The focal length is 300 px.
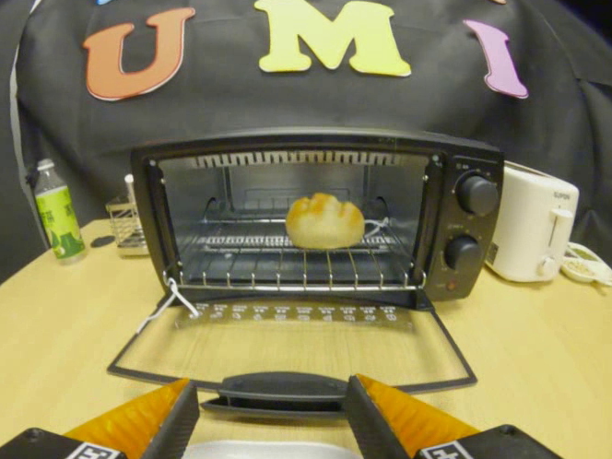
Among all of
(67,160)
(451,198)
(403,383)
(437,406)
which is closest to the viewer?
(437,406)

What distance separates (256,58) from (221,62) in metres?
0.078

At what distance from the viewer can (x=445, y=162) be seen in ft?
0.710

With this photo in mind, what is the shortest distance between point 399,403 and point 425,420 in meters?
0.019

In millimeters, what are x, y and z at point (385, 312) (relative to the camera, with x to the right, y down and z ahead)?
(85, 96, 289)

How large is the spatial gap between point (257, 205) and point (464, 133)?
54.1 cm

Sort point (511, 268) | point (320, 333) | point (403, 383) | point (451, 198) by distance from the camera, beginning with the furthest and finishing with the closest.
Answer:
point (511, 268), point (320, 333), point (451, 198), point (403, 383)

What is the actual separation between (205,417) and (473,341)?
253 mm

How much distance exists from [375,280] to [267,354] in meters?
0.128

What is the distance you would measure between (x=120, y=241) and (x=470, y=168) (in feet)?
1.557

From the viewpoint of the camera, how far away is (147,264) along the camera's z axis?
15.16 inches

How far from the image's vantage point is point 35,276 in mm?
332

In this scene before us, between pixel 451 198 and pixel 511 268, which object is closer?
pixel 451 198

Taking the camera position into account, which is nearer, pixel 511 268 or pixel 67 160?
pixel 511 268

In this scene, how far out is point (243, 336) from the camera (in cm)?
24.7

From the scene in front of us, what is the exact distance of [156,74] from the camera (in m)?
0.536

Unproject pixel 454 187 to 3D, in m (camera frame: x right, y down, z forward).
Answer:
(0.124, -0.043, 0.223)

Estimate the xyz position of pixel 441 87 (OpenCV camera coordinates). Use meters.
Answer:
(0.331, -0.402, 0.575)

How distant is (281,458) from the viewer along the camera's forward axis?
0.416 ft

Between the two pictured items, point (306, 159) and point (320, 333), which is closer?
point (306, 159)

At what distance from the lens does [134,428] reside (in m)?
0.071

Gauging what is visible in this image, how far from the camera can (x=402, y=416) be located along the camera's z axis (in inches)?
3.56

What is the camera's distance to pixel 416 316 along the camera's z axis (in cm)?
28.2
